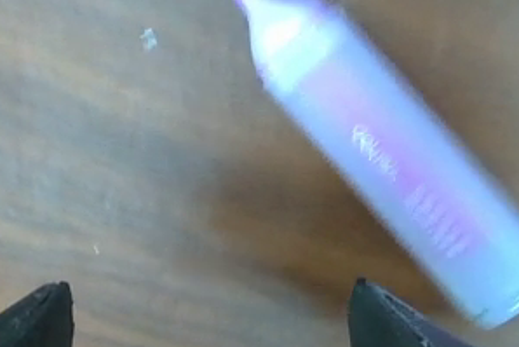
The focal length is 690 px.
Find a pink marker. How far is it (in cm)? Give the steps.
Location: (323, 70)
Edges: (340, 172), (422, 99)
Span in pixels = √((422 − 340)² + (172 − 99)²) = 110 px
Real span ≈ 2.4 cm
Distance from the camera = focal length × real span ÷ span in pixels = 690 × 2.4 ÷ 110 = 15.1 cm
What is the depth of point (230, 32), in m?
0.169
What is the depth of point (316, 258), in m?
0.179
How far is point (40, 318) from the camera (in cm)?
12.3
